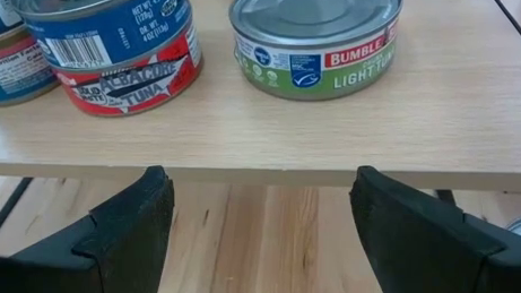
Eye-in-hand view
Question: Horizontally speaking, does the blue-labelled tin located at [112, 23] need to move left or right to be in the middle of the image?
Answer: right

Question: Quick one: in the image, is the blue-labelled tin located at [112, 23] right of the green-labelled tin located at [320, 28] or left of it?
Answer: left

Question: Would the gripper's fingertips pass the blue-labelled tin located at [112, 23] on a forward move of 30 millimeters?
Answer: no

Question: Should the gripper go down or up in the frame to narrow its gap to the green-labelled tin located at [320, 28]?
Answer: up

